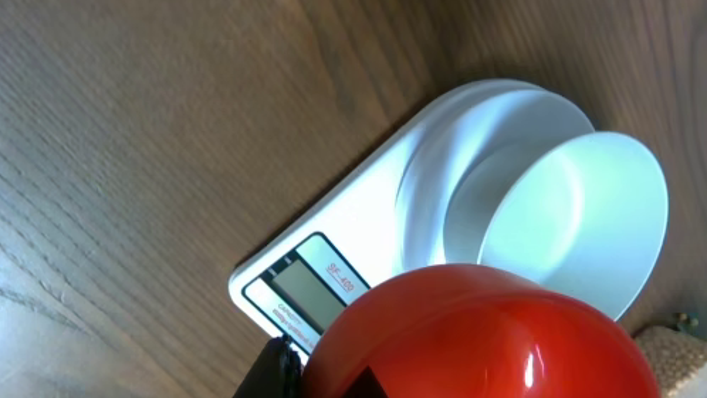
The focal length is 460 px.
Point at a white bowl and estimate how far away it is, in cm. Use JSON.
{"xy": [557, 218], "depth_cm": 27.4}
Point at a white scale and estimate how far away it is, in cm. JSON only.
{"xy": [366, 235], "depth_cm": 25.6}
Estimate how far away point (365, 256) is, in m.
0.260
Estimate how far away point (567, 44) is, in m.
0.289
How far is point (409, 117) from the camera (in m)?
0.268
